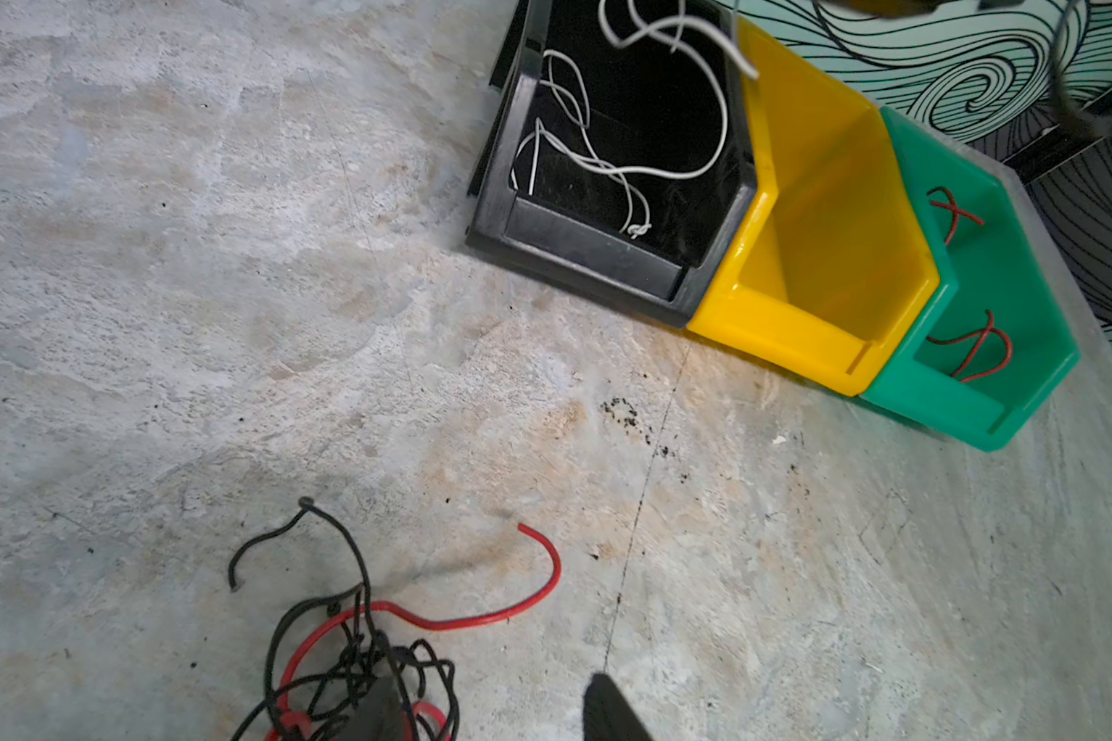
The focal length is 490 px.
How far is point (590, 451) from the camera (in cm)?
23.5
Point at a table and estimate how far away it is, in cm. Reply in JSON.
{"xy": [107, 345], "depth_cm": 17.7}
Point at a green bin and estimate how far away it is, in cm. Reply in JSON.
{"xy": [1041, 321], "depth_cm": 30.2}
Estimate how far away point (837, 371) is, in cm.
27.2
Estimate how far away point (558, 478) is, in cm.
22.4
